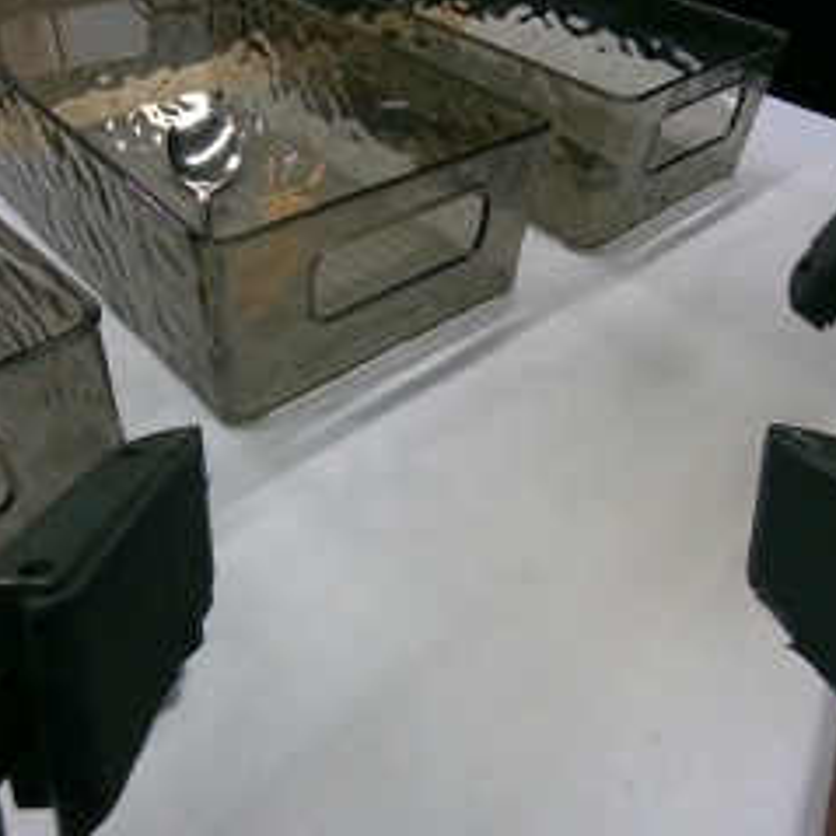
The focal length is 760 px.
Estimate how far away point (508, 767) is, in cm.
19.1
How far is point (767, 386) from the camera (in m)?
0.31
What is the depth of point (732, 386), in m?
0.31
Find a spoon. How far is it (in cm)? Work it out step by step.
Location: (204, 138)
Edge pixels: (175, 173), (239, 136)
Span in the image = √((239 - 175)² + (173 - 136)²) = 74 px
Physical span ≈ 3.7 cm
Depth = focal length · physical span / span in the image = 760 · 3.7 / 74 = 38.0 cm
